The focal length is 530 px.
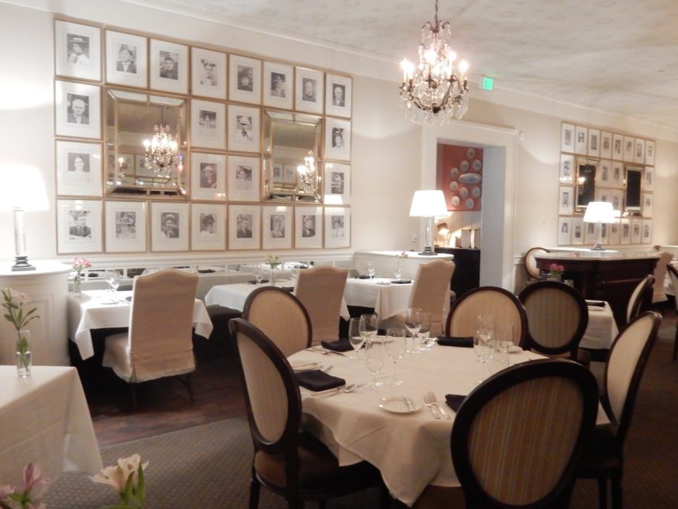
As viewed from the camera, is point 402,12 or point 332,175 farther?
point 332,175

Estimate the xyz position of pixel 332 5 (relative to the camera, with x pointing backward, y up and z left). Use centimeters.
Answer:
(-497, 231, 6)

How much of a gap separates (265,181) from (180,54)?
4.78 feet

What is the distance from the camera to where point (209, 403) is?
3852 mm

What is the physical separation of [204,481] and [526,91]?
7212 mm

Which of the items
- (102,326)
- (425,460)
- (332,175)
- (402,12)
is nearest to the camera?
(425,460)

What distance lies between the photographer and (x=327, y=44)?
5913mm

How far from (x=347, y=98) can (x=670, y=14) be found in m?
3.24

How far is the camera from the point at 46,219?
444 cm

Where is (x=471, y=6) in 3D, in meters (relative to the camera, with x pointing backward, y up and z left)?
(-4.96, 2.29, -1.22)

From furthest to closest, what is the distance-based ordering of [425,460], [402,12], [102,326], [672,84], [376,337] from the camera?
[672,84] → [402,12] → [102,326] → [376,337] → [425,460]

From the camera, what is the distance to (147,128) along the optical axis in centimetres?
487

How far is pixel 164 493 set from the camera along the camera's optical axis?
256 cm

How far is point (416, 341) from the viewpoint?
7.73 feet

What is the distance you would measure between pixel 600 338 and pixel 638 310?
0.33 metres

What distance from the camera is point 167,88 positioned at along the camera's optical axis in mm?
4956

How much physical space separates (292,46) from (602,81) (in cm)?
451

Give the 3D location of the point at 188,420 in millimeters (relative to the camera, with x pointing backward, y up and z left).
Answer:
(-3529, -1101, 999)

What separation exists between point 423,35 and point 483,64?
1.99 m

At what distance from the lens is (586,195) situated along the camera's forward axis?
8986 millimetres

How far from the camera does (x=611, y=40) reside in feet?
19.2

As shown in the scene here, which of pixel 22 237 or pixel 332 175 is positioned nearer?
pixel 22 237
